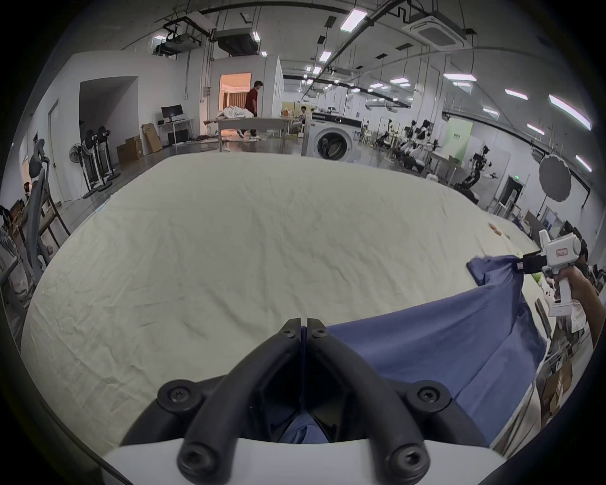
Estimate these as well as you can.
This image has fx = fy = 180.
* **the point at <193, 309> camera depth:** 0.19 meters.
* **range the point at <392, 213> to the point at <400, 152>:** 5.63 meters.
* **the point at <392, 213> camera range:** 0.47 meters.
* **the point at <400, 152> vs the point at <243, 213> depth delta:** 4.19 meters.
